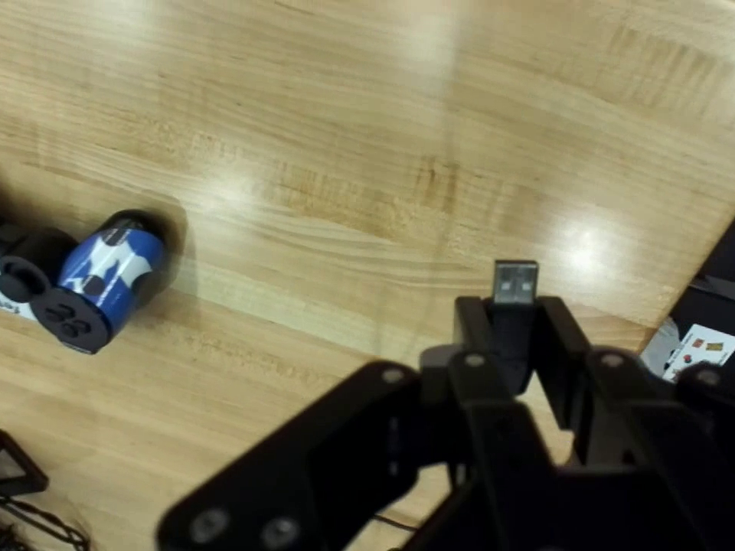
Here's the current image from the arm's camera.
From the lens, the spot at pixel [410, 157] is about 27.5 cm away.
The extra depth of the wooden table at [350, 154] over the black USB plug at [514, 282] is 12.0 cm.
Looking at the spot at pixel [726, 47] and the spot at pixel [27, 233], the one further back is the spot at pixel [27, 233].
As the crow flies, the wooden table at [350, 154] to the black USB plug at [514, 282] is 14.5 cm.
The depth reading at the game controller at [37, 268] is 30.2 cm.
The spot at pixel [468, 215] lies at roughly 28.4 cm from the camera.
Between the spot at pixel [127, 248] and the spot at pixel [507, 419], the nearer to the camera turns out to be the spot at pixel [507, 419].
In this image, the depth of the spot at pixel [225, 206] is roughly 31.4 cm.
